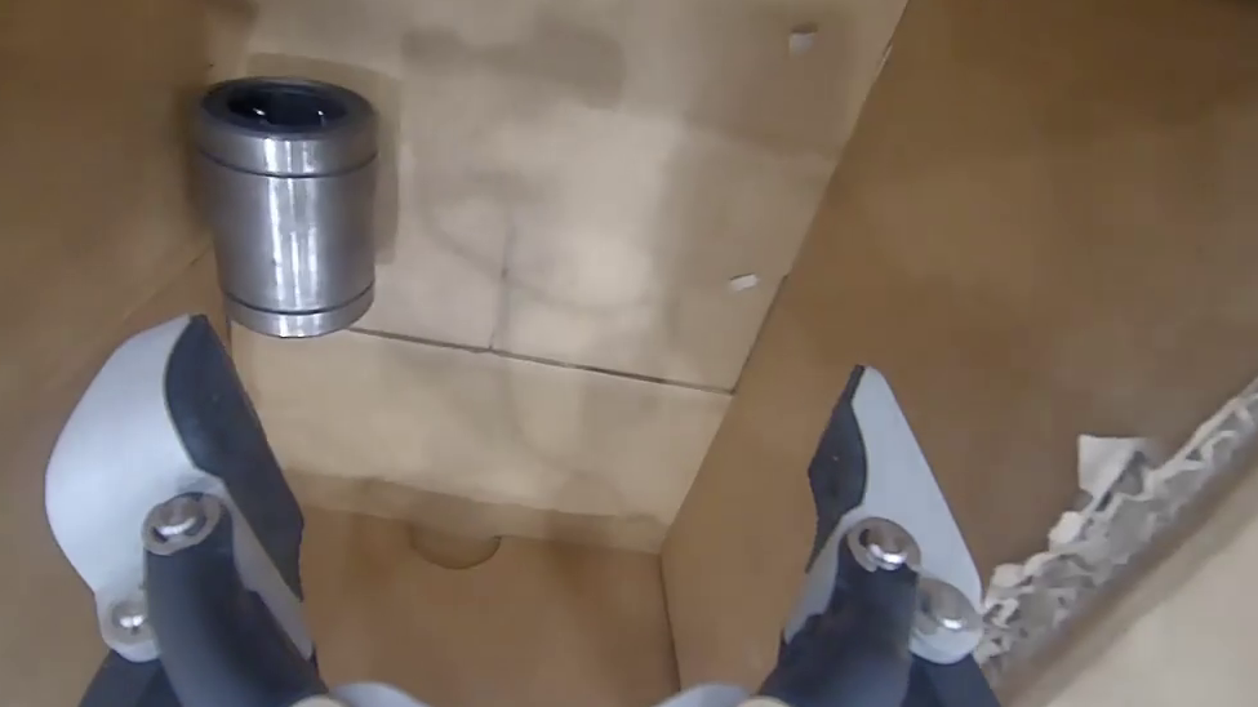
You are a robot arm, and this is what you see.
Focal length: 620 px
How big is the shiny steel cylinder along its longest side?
8.1 centimetres

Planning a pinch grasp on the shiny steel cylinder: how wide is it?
5.1 centimetres

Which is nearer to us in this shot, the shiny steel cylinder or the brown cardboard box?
The brown cardboard box

